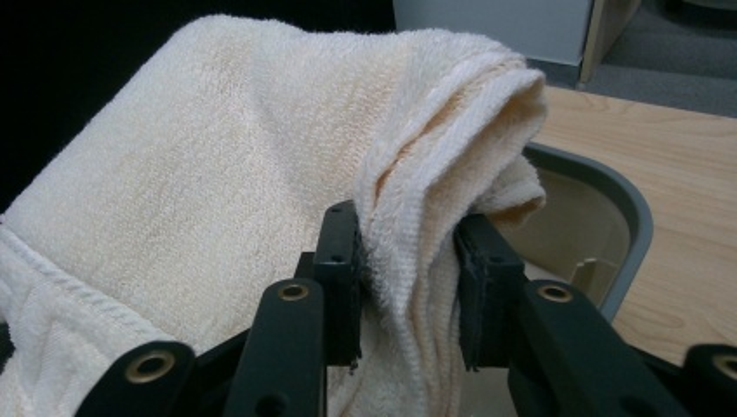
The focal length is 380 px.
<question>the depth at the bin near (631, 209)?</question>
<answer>152 mm.</answer>
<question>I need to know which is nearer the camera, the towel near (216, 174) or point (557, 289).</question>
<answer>Point (557, 289), by the look of it.</answer>
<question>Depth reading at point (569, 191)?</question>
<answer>182 mm or so.</answer>
